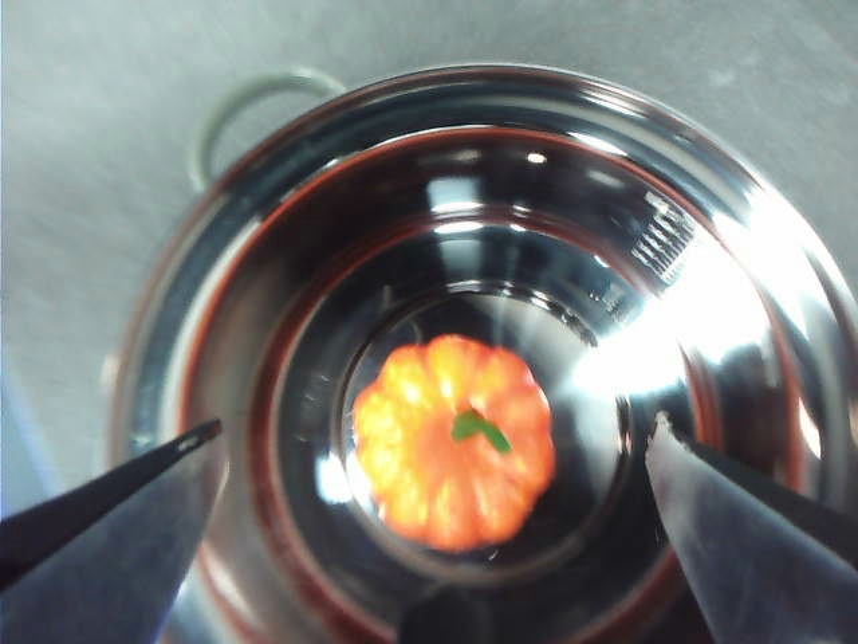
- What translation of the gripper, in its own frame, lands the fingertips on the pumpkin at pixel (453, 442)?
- 6 mm right; 53 mm down; 81 mm forward
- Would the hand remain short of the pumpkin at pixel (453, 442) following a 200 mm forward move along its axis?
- No
